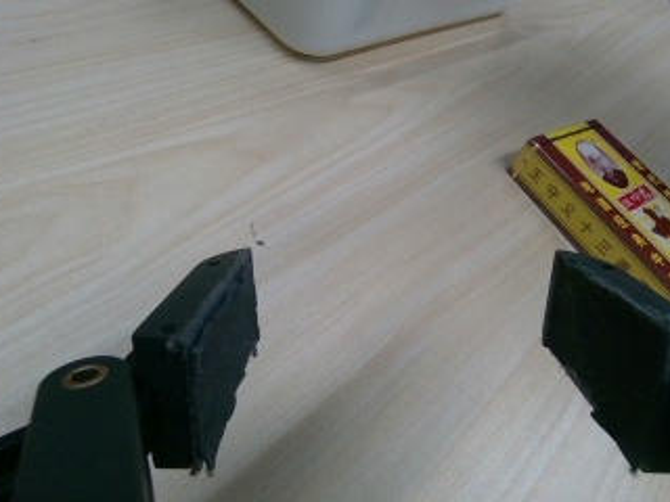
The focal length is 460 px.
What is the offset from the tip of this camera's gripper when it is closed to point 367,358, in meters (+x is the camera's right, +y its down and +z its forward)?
(-0.005, 0.030, 0.045)

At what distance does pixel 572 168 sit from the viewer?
206 millimetres

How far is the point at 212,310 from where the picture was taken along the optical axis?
78mm

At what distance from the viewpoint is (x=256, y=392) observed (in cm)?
14.4

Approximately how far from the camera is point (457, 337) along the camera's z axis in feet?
0.560

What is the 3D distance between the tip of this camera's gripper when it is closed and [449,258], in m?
0.085

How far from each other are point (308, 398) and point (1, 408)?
84 millimetres

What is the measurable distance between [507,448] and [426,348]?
1.70 inches

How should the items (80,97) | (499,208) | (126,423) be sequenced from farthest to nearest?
(499,208), (80,97), (126,423)

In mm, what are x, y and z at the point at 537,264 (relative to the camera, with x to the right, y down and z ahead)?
(92, 6, 201)

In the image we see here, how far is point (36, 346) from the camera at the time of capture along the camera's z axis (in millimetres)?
137

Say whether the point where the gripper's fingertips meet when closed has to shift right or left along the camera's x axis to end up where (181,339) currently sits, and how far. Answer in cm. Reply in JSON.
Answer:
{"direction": "left", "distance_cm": 3.9}

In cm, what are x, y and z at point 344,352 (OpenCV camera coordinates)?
(0.4, 3.5, 15.7)

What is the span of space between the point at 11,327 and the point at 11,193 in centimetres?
5.1

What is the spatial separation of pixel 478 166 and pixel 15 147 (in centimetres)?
19.9

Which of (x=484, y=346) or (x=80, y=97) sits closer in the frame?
(x=484, y=346)

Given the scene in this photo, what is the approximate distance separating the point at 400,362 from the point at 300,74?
0.158 metres

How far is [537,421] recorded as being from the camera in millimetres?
159

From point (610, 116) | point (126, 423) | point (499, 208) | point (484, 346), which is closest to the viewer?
point (126, 423)

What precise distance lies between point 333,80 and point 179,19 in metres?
0.085

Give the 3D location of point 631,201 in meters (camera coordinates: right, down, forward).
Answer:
(0.138, -0.023, 0.203)

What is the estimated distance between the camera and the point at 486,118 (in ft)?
0.838

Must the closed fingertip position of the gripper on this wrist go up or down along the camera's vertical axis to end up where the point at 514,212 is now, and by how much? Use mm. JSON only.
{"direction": "up", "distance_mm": 26}

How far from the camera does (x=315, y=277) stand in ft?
0.562

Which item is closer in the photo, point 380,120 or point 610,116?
point 380,120

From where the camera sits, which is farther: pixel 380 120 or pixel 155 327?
pixel 380 120

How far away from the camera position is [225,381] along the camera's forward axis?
81 mm
